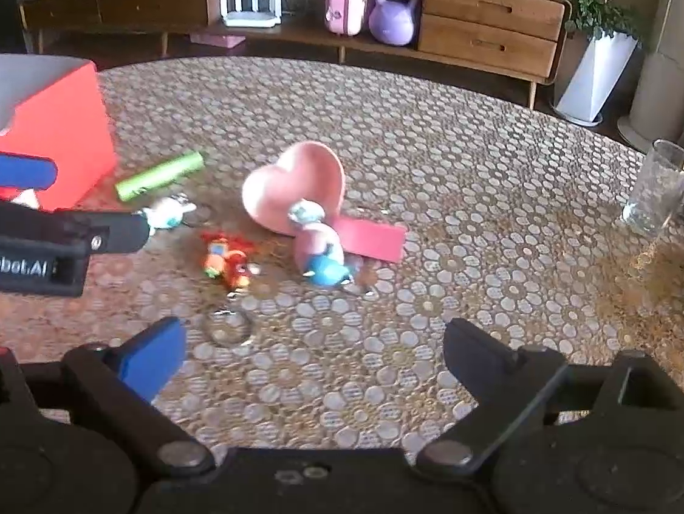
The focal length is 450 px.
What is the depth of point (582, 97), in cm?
146.9
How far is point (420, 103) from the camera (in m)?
0.511
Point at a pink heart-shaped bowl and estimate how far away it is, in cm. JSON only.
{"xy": [307, 171], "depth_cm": 32.3}
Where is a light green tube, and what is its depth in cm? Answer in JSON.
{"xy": [169, 171], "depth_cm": 37.3}
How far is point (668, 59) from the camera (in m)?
1.202
